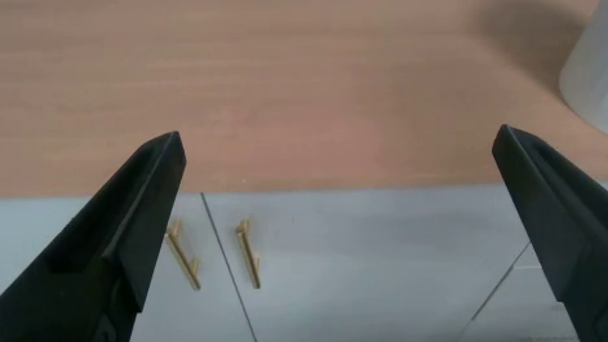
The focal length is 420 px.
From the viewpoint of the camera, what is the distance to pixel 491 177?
408 mm

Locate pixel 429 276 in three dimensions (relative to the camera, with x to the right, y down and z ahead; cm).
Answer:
(19.1, 16.0, 63.8)

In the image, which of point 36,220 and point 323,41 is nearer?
point 36,220

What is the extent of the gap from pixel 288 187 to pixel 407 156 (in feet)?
0.41

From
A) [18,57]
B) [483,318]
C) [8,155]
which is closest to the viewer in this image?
[8,155]

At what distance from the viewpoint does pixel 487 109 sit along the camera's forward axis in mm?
472

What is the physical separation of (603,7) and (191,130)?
1.463 feet

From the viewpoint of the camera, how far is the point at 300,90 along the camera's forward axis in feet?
1.61

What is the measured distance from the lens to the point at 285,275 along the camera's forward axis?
0.61 meters

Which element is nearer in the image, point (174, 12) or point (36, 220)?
point (36, 220)

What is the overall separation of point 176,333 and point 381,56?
66.6 centimetres

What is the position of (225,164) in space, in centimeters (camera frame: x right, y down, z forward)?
(-7.8, -0.7, 41.8)

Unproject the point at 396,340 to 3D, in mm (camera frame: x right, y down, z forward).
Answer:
(210, 381, 950)

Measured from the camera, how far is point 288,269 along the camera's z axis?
0.59 meters

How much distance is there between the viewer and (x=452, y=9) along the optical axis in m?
0.62

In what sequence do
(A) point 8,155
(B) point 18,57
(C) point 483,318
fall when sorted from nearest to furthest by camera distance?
1. (A) point 8,155
2. (B) point 18,57
3. (C) point 483,318

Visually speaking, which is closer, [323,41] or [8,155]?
[8,155]

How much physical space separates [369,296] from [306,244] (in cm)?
23.1

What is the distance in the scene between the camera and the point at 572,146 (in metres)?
0.43

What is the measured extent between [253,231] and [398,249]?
0.19 metres

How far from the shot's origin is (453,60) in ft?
1.75

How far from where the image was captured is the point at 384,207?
454 mm

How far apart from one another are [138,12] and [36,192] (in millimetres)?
327
